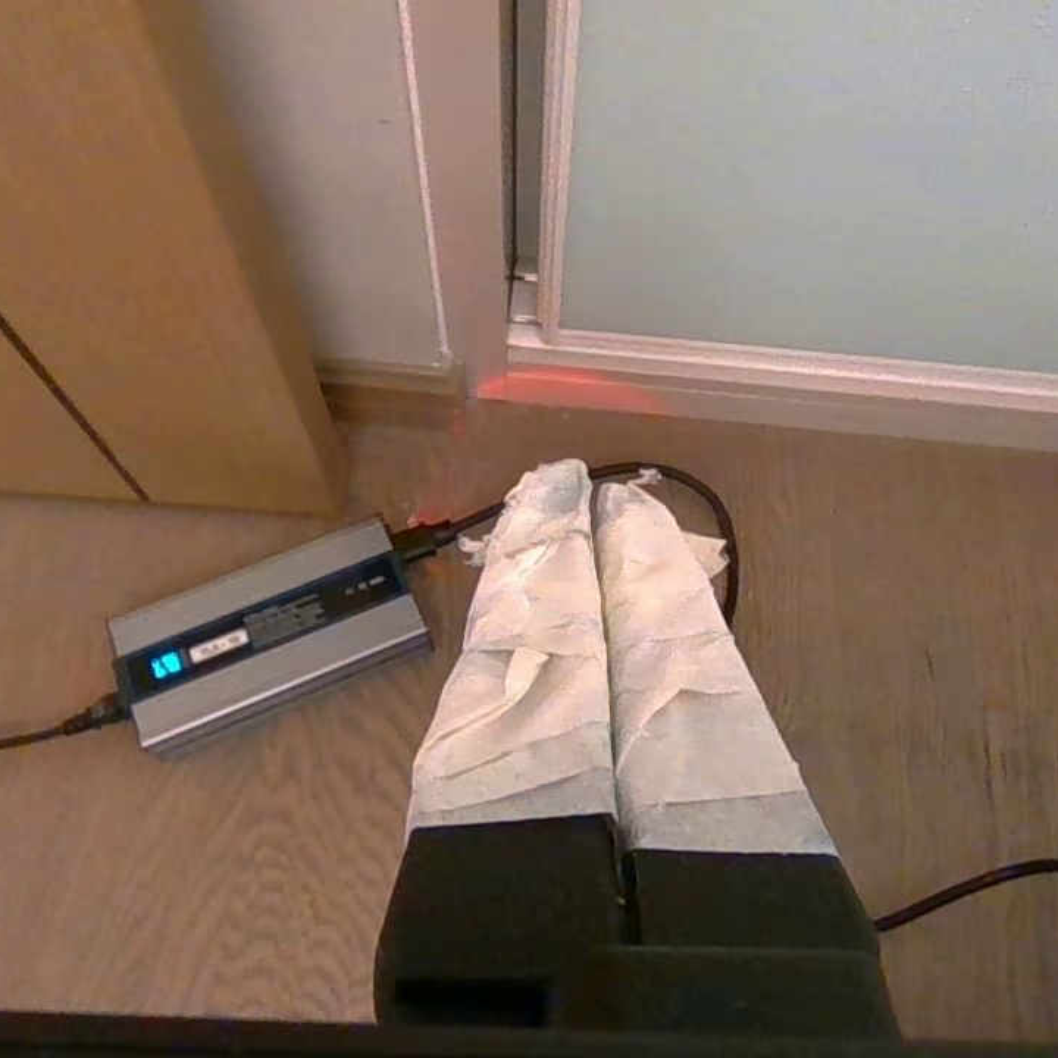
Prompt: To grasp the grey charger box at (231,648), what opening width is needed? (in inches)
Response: 4.0 inches

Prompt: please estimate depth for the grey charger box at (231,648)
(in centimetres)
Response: 66.2 centimetres

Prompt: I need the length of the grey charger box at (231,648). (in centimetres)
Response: 21.0 centimetres

